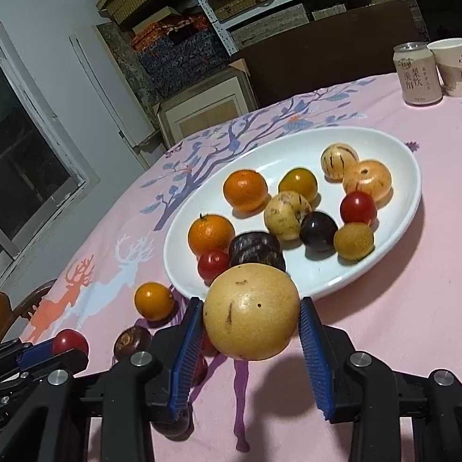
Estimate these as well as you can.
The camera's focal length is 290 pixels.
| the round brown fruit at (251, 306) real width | 4.0 centimeters |
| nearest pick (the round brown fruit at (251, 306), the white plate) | The round brown fruit |
